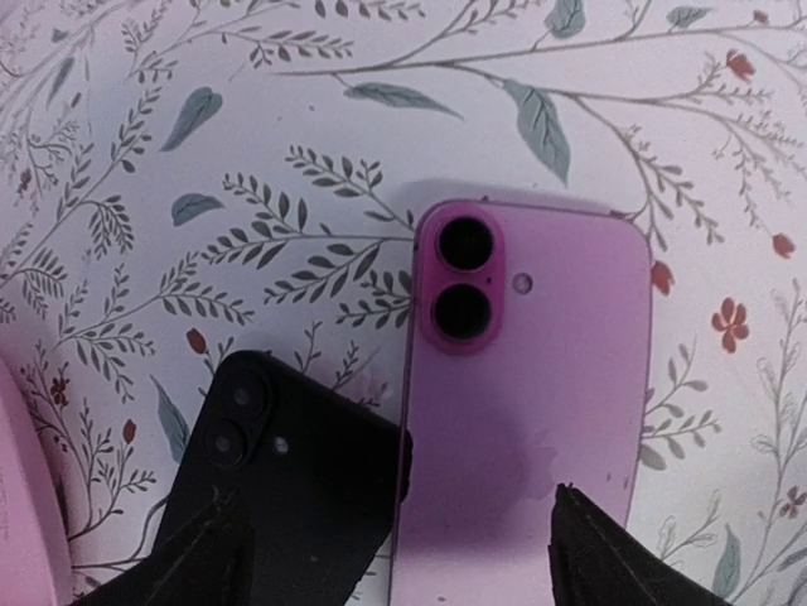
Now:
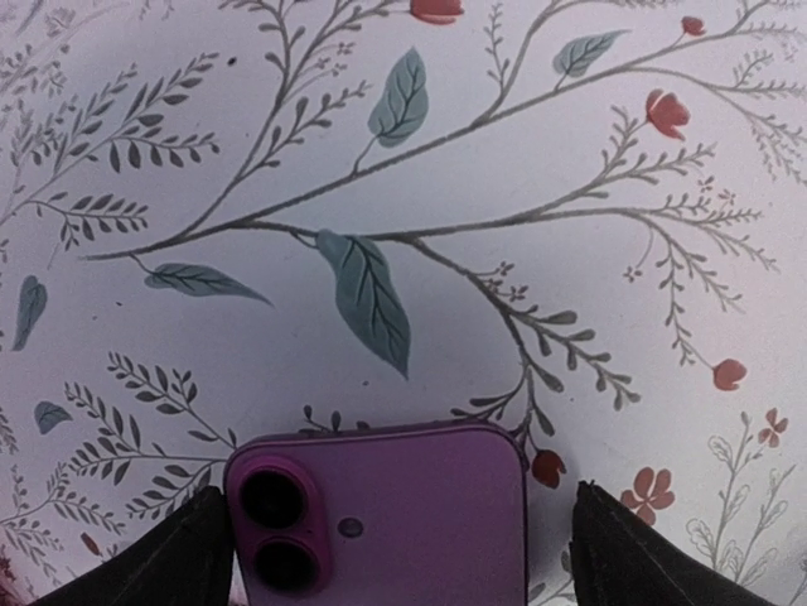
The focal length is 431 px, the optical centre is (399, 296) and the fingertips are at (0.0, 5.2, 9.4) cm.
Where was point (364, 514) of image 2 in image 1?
[536, 273]
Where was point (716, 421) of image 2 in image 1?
[776, 278]
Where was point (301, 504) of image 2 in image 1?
[490, 252]
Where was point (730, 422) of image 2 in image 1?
[786, 283]
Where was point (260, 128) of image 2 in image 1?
[461, 7]
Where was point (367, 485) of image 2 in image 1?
[541, 249]
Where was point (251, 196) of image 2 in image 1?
[452, 48]
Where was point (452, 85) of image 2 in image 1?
[600, 12]
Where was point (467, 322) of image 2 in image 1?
[610, 157]
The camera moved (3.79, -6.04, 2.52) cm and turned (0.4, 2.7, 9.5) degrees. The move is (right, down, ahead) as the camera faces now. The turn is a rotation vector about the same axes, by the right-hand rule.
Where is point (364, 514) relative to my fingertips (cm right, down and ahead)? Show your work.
Match in image 1: (536, 273)
Lens distortion: too large to triangulate
Estimated depth ≈ 9.0 cm
Right of the camera ≈ -0.8 cm
Down from the camera ≈ 5.0 cm
Offset = (right, down, depth) − fingertips = (-0.8, 5.0, 9.0) − (0.0, 5.2, 9.4) = (-0.8, -0.2, -0.4) cm
If I closed now, would that point be between the fingertips? yes
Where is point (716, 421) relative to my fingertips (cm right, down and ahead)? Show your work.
Match in image 1: (776, 278)
Lens distortion: too large to triangulate
Estimated depth ≈ 9.1 cm
Right of the camera ≈ 8.6 cm
Down from the camera ≈ 3.4 cm
Offset = (right, down, depth) − fingertips = (8.6, 3.4, 9.1) − (0.0, 5.2, 9.4) = (8.6, -1.8, -0.3) cm
If I closed now, would that point be between the fingertips? no
